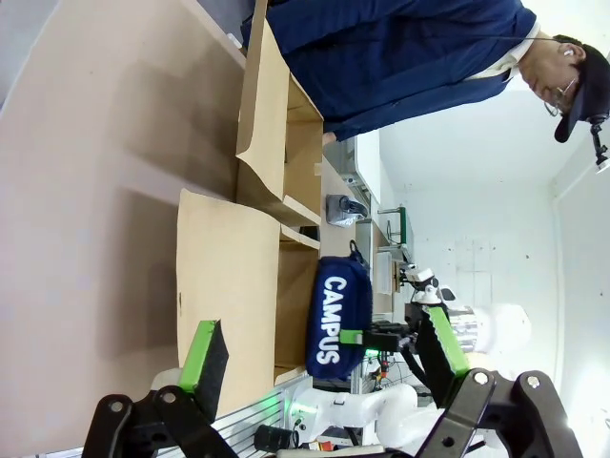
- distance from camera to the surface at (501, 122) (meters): 2.71
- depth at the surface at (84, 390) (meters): 0.27
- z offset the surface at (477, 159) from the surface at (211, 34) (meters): 2.81
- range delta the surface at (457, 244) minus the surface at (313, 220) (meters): 2.99
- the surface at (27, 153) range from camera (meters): 0.23
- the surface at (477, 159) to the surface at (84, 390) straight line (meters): 3.76
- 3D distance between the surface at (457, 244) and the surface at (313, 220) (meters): 3.45
